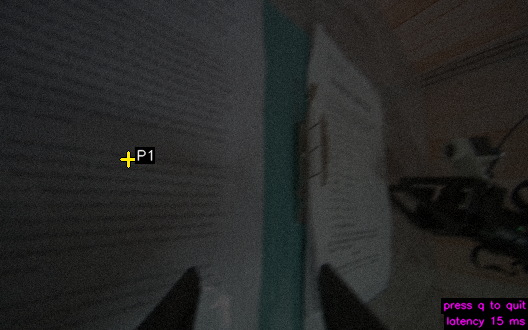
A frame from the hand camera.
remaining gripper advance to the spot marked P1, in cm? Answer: 3.4
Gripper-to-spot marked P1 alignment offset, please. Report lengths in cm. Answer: 7.2 left / 4.6 up
